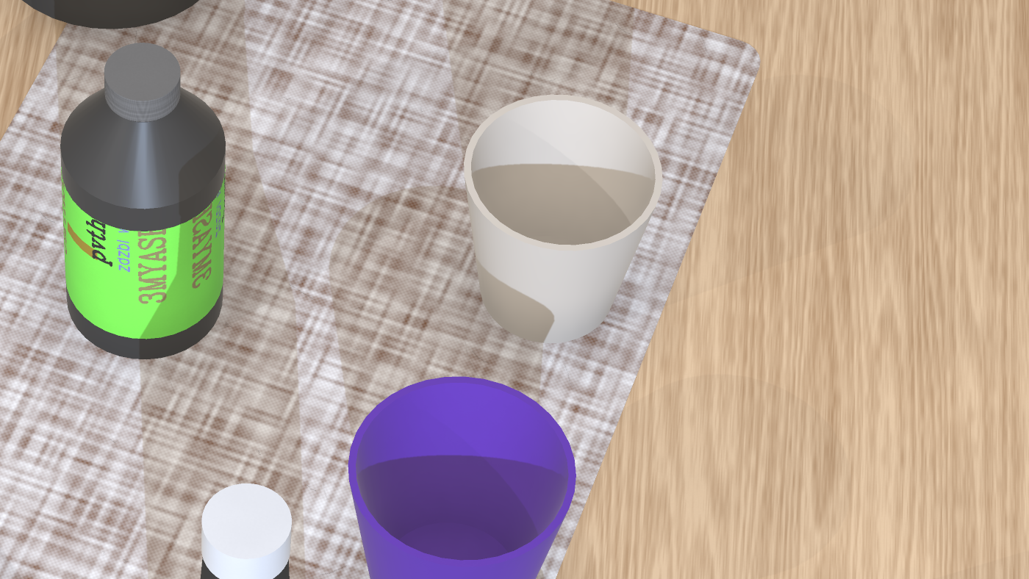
**Question:** how wide the bottle at pixel <143, 209> is?
**Answer:** About 0.2 feet.

**Question:** Give me the direct distance from the cup at pixel <558, 199> to the bottle at pixel <143, 209>.
**Answer:** About 0.7 feet.

